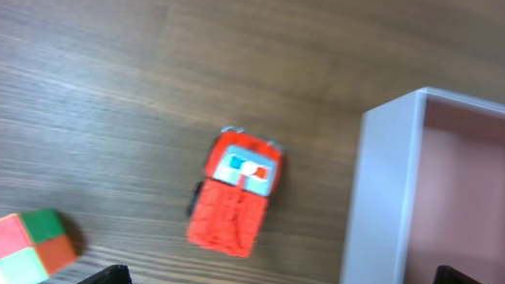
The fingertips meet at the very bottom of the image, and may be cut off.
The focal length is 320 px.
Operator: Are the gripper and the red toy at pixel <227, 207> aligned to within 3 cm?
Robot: no
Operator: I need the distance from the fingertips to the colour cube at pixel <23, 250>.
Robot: Estimated at 21.3 cm.
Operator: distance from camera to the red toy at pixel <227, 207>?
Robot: 22.3 cm from the camera.
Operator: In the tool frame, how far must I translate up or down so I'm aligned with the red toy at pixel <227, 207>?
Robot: Shift 5.0 cm down.
